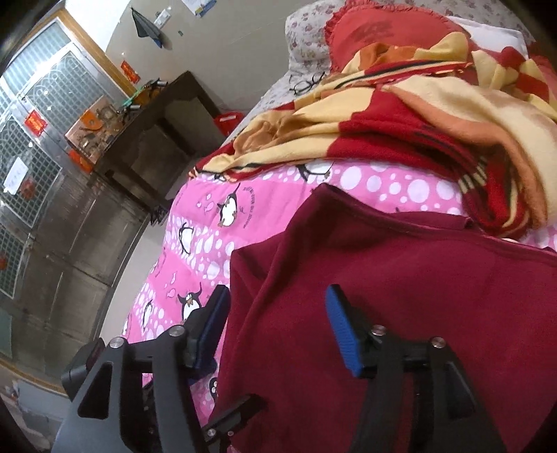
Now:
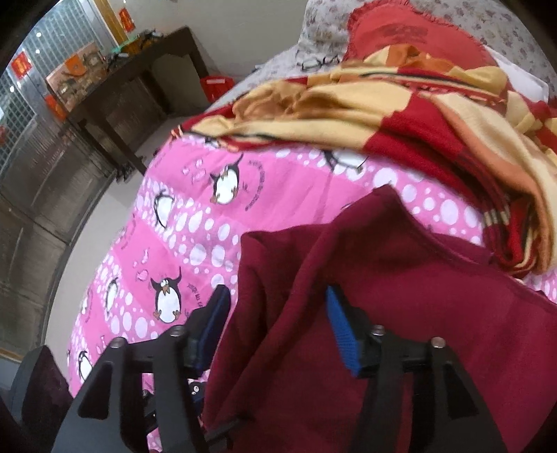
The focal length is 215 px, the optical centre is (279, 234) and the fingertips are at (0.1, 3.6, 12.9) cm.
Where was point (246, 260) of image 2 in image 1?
[234, 270]
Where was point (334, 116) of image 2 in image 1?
[301, 135]
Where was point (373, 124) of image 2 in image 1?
[334, 131]
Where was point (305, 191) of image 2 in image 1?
[285, 203]
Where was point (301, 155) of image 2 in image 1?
[281, 174]
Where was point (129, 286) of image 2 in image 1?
[161, 304]
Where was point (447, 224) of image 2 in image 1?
[416, 203]
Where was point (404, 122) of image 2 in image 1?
[357, 121]
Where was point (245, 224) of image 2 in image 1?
[244, 239]
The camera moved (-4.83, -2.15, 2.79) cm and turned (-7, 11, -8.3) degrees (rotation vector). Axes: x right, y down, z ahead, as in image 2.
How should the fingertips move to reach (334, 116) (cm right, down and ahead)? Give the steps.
Same point in image 1: (301, 135)
Lens distortion: significant, but it mostly cancels in the depth
With the camera's turn undone = (301, 135) rotated by (7, -11, 8.3) degrees = (277, 104)
Shift in x = 277 - 334 = -57 px
Pixels from centre = 277 - 279 = -2 px
Depth = (focal length * move right - pixels from centre * move ahead) / shift = (215 * (-4.83) - (-2) * 2.79) / (-57) = (-1038.45 - (-5.58)) / (-57) = -1032.87 / (-57) = 18.1 cm
Right of the camera ≈ 5.3 cm
Down from the camera ≈ -11.3 cm
From the fingertips = (right, down, depth) - fingertips = (5.3, -11.3, 18.1) - (0.1, 3.6, 12.9) = (5.2, -14.9, 5.2) cm
Between the fingers? no
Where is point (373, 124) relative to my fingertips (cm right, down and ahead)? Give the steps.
Same point in image 1: (334, 131)
Lens distortion: too large to triangulate
Estimated depth ≈ 15.6 cm
Right of the camera ≈ 8.2 cm
Down from the camera ≈ -9.5 cm
From the fingertips = (right, down, depth) - fingertips = (8.2, -9.5, 15.6) - (0.1, 3.6, 12.9) = (8.1, -13.1, 2.7) cm
Between the fingers? no
